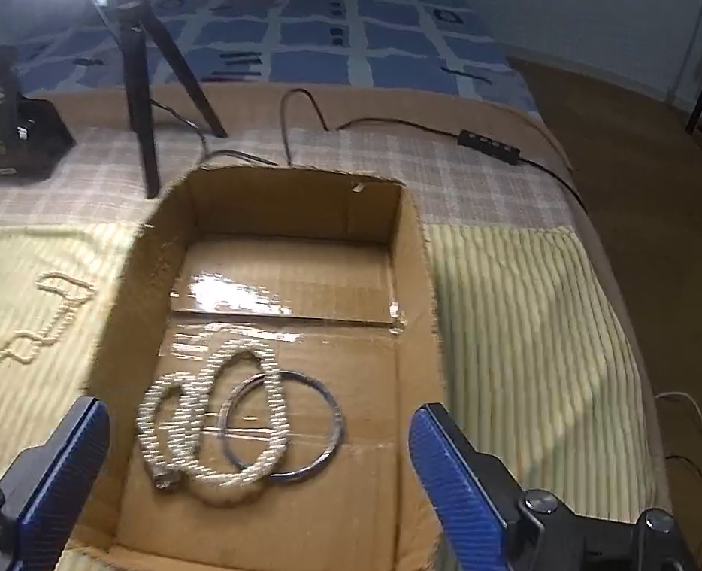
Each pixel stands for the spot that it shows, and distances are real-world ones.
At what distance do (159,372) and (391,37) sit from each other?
68.3 cm

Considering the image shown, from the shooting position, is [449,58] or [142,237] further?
[449,58]

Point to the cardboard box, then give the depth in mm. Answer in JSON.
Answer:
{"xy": [131, 296], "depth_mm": 252}

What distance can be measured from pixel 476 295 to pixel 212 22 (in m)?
0.703

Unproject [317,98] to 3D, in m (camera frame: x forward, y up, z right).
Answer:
(0.509, 0.216, -0.033)

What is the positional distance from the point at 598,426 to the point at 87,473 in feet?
1.009

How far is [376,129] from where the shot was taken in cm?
47.5

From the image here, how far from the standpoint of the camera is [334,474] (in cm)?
24.3

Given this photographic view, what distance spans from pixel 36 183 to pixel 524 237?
473mm

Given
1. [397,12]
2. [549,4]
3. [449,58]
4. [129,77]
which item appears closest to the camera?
[129,77]

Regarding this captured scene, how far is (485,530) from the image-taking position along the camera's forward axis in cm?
7.6

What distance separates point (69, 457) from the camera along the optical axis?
76mm

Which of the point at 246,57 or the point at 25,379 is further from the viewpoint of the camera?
the point at 246,57

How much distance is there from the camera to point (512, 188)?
0.433 m

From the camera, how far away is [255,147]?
438mm

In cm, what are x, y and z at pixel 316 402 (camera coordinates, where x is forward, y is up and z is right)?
(27.2, -7.0, -1.9)

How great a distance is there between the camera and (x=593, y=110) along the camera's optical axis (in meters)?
1.351

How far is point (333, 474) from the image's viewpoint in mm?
243
